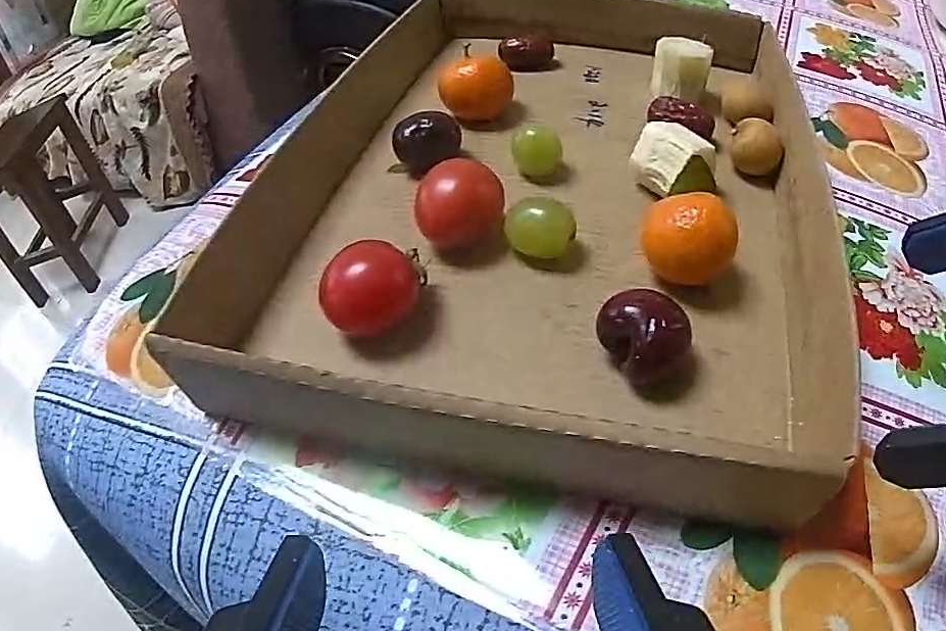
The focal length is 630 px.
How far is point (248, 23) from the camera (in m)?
1.176
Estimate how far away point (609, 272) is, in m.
0.221
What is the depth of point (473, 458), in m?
0.168
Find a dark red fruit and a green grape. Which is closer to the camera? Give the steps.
Dark red fruit: pixel (643, 327), depth: about 17.9 cm
Green grape: pixel (541, 230), depth: about 21.4 cm
Compare the depths: 17.9 < 21.4
Closer: dark red fruit
